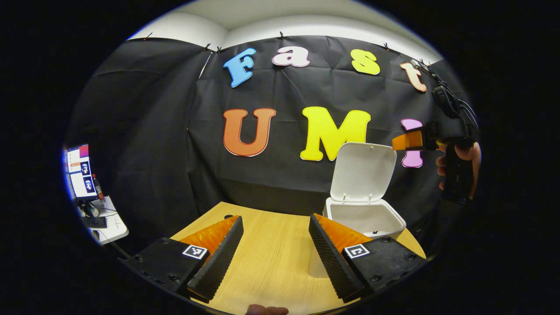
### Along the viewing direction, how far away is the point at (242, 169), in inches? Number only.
27.0

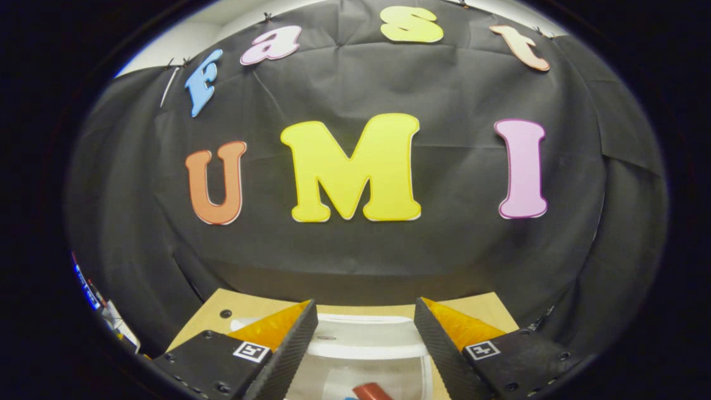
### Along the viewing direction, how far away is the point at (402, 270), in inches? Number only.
20.4

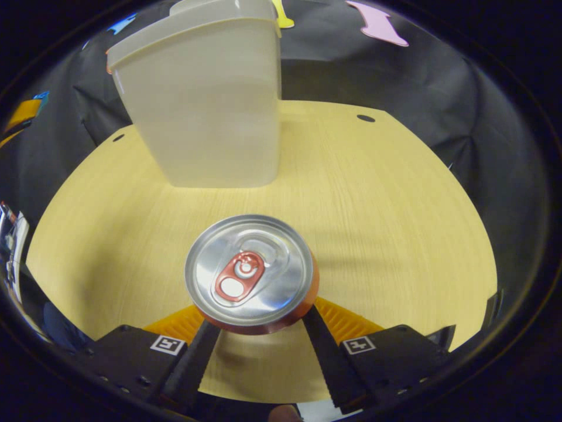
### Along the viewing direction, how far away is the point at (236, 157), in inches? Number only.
8.4

